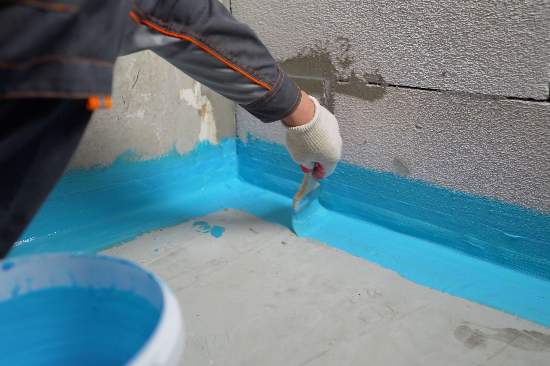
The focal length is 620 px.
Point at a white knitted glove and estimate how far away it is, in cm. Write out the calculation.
Pixel: (316, 142)
Opposite edges: (315, 177), (316, 99)
Apparent size = √((316 - 315)² + (177 - 99)²) = 78 px
Actual size ≈ 14.7 cm
Depth = focal length × actual size / apparent size = 620 × 14.7 / 78 = 116.8 cm
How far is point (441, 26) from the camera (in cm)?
110.4
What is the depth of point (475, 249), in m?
1.18
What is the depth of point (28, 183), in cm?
81.9
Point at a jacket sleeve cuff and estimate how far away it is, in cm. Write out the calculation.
Pixel: (276, 100)
Opposite edges: (254, 116), (297, 85)
Apparent size = √((297 - 254)² + (116 - 85)²) = 53 px
Actual size ≈ 9.0 cm
Depth = focal length × actual size / apparent size = 620 × 9.0 / 53 = 105.3 cm
